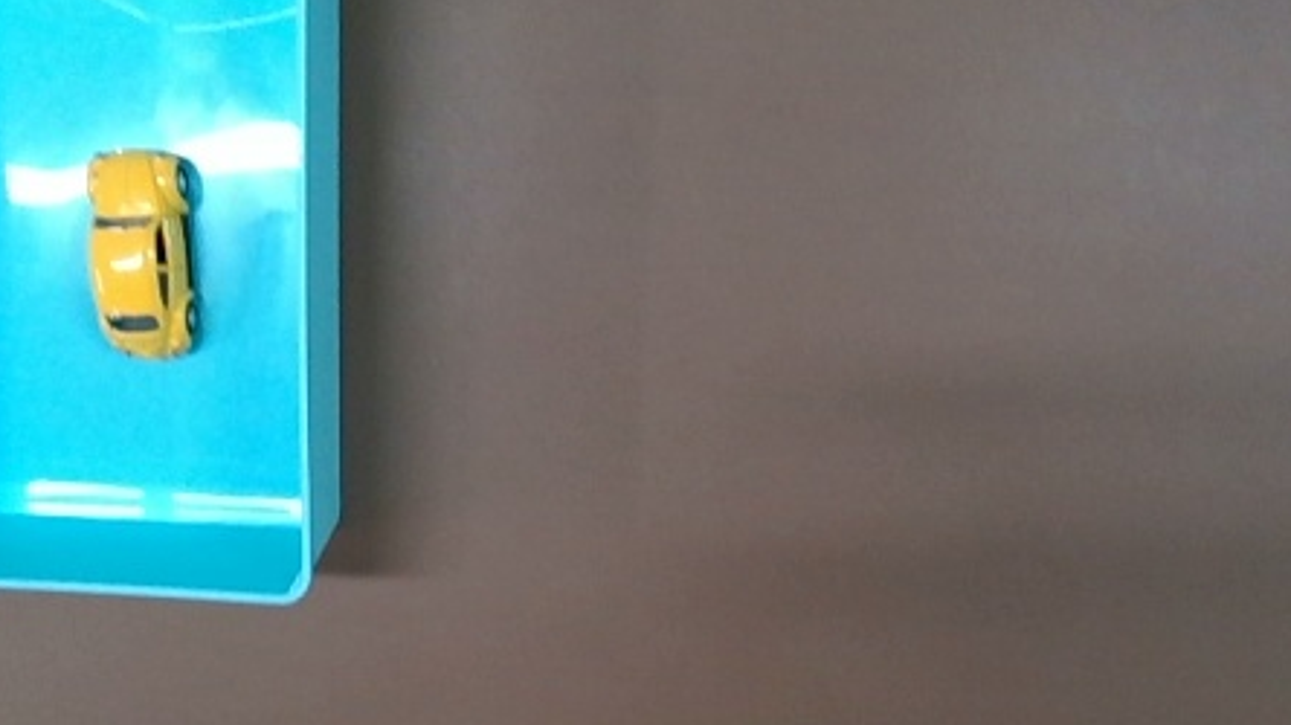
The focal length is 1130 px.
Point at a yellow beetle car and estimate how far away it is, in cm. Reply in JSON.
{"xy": [140, 189], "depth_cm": 55.9}
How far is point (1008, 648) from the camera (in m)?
0.62
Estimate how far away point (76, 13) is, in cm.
56.5
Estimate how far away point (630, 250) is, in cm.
58.6
